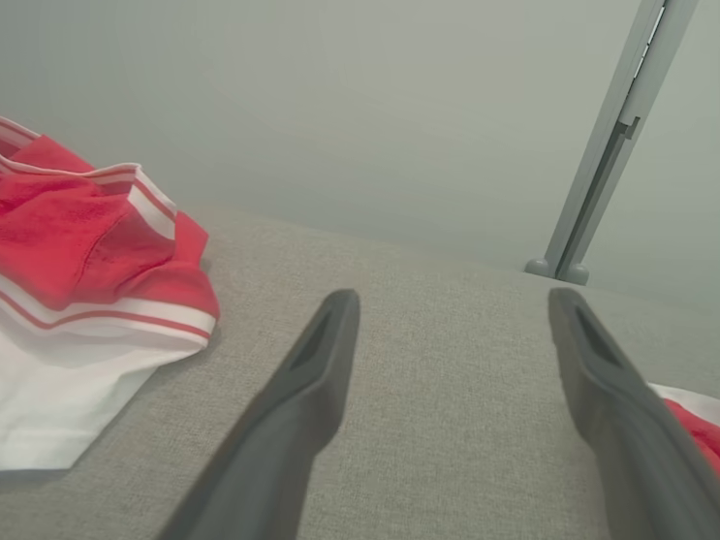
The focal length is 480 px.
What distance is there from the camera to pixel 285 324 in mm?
342

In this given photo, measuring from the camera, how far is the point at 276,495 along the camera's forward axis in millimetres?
68

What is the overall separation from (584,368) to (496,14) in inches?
25.69

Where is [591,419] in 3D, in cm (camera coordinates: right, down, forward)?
(3.8, 2.5, 7.3)

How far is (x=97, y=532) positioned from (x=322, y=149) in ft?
1.99

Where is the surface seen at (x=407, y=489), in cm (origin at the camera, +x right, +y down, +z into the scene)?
(2.4, 11.2, 24.2)

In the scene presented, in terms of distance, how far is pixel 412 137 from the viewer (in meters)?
0.71

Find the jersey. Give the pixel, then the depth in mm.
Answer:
(36, 269), 253 mm

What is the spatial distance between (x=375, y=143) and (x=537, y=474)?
1.864 ft

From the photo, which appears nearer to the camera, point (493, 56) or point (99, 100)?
point (493, 56)

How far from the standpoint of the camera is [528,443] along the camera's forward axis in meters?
0.27

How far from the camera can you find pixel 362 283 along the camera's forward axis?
40.1cm

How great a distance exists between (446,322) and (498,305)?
0.06 m

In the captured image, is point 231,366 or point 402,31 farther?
point 402,31

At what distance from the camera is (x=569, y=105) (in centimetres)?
64.0

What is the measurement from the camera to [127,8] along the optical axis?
698 millimetres

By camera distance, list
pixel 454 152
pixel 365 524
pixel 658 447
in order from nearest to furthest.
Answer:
pixel 658 447 → pixel 365 524 → pixel 454 152

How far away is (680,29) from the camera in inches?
22.33
